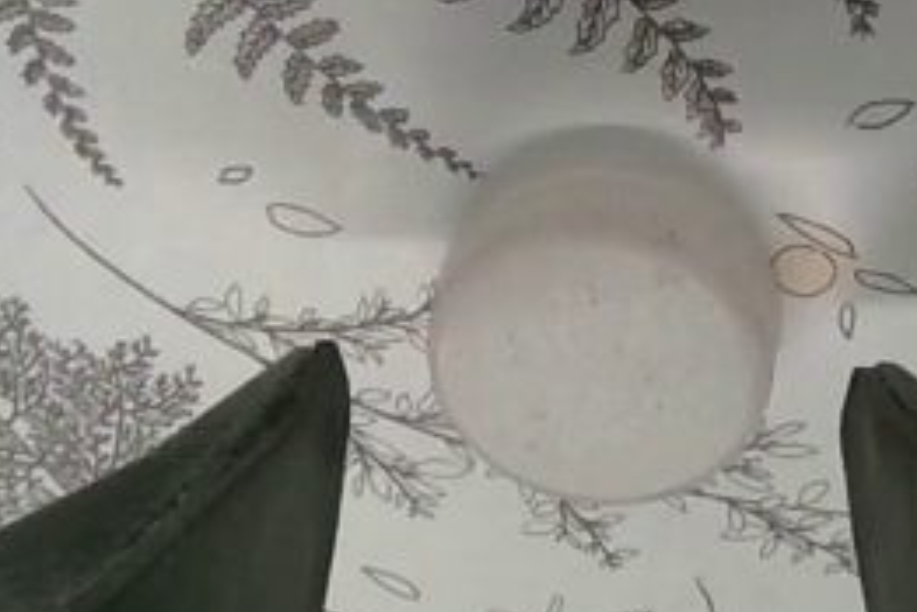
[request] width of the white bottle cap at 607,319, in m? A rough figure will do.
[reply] Looks like 0.04 metres.
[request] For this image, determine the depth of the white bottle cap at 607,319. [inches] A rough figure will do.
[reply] Its depth is about 6 inches.
